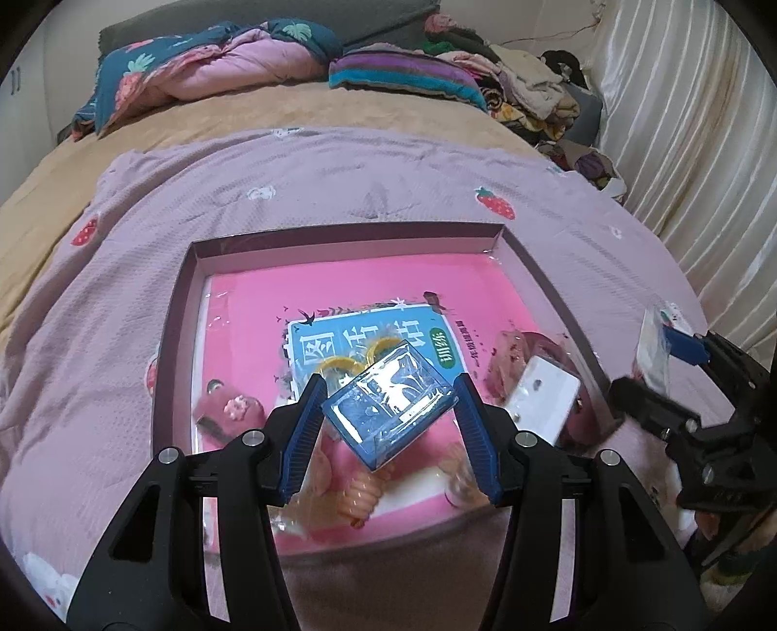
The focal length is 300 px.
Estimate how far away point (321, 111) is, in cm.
59.1
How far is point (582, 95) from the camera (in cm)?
119.0
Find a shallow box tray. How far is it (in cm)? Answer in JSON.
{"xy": [340, 243], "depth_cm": 25.5}
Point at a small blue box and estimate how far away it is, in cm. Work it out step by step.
Position in the image: (390, 406)
Endpoints: (362, 371), (418, 437)
Size in the image = √((418 - 362)² + (437 - 371)²) = 87 px
True size ≈ 3.1 cm
Distance from the camera = focal length · true size / size in the image = 300 · 3.1 / 87 = 10.7 cm
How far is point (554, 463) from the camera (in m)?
0.063
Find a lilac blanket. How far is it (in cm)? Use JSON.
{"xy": [146, 301], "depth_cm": 19.3}
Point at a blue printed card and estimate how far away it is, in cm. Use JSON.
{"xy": [369, 335], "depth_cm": 21.7}
